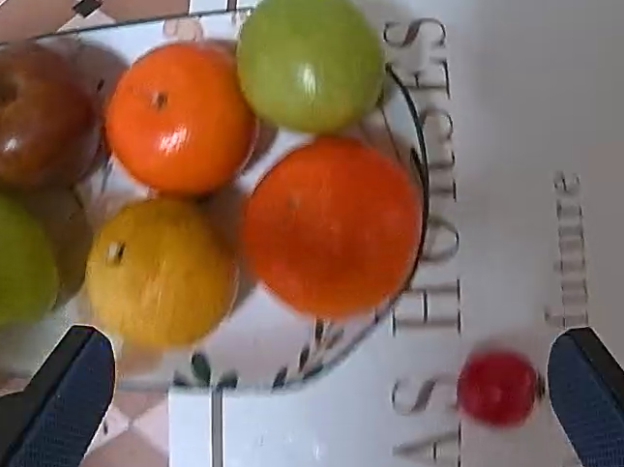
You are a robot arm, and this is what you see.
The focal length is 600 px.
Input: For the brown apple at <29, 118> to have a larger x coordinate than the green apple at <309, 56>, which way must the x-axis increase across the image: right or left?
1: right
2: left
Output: 2
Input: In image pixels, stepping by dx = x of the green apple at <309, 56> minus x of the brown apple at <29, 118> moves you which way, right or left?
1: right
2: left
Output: 1
